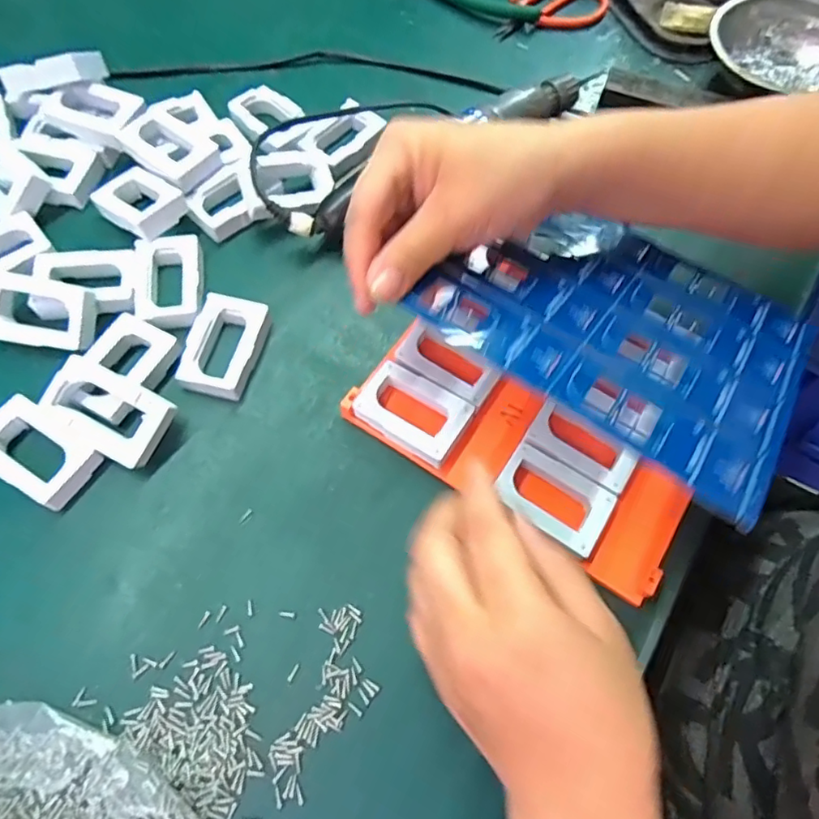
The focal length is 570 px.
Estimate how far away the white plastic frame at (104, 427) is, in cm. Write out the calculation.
Edges: (52, 380), (159, 443)
True span ≈ 6.8 cm
Apparent span = sqrt((159 - 52)^2 + (443 - 380)^2) = 124 px
Distance = focal length * true span / apparent span = 570 * 6.8 / 124 = 31.3 cm
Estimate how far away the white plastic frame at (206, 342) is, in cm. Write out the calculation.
Edges: (240, 298), (207, 395)
True span ≈ 6.2 cm
Apparent span = sqrt((240 - 207)^2 + (395 - 298)^2) = 102 px
Distance = focal length * true span / apparent span = 570 * 6.2 / 102 = 34.6 cm
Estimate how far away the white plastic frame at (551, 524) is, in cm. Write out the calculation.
Edges: (502, 470), (603, 530)
True span ≈ 6.3 cm
Apparent span = sqrt((603 - 502)^2 + (530 - 470)^2) = 117 px
Distance = focal length * true span / apparent span = 570 * 6.3 / 117 = 30.7 cm
